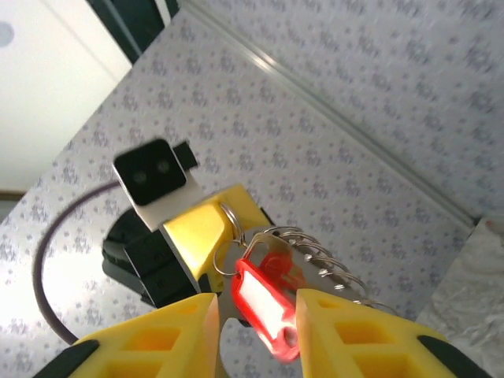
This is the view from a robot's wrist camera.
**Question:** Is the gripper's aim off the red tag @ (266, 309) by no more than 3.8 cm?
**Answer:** yes

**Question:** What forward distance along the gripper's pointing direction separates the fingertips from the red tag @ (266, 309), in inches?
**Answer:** 0.7 in forward.

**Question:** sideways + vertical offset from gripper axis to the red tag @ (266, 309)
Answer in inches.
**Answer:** 0.2 in right; 0.8 in down.

